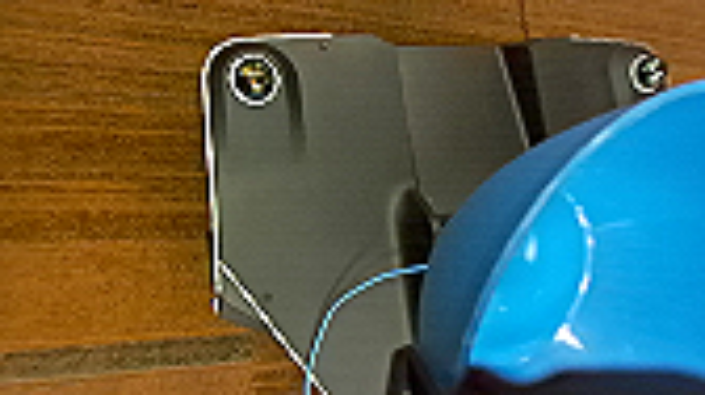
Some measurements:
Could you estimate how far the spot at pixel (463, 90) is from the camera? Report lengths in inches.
About 20.9 inches.
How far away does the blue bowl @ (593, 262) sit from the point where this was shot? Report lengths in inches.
It's about 6.8 inches away.
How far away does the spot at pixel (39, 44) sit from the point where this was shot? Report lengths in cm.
62.3 centimetres.
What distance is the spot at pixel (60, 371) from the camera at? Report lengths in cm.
Somewhere near 62.1 centimetres.
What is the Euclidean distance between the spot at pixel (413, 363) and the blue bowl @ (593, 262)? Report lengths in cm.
Around 10.7 centimetres.
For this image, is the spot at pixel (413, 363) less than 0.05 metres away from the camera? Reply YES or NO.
NO
